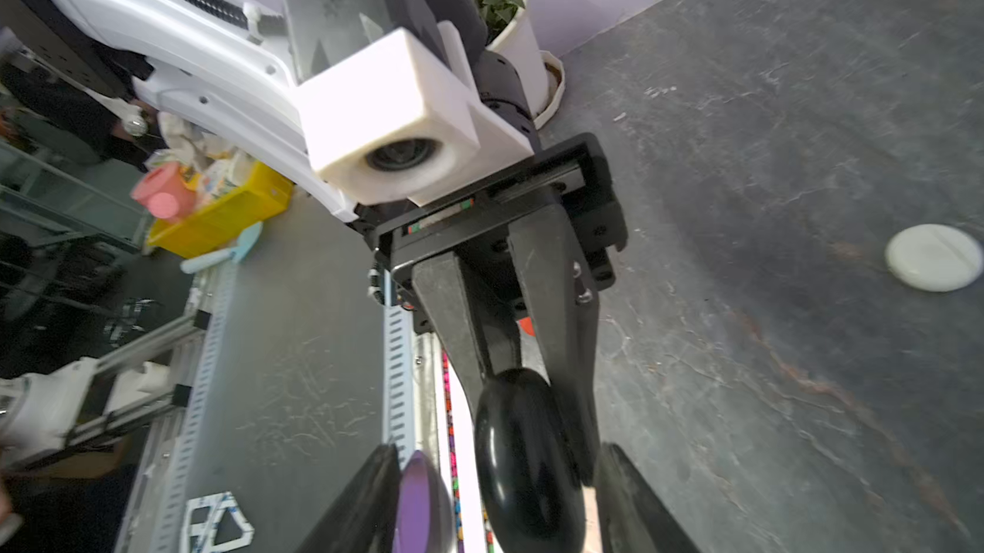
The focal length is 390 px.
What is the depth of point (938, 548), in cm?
24.3
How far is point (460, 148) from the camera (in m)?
0.097
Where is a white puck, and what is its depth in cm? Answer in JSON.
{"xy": [936, 256], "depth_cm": 29.1}
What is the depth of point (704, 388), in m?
0.334
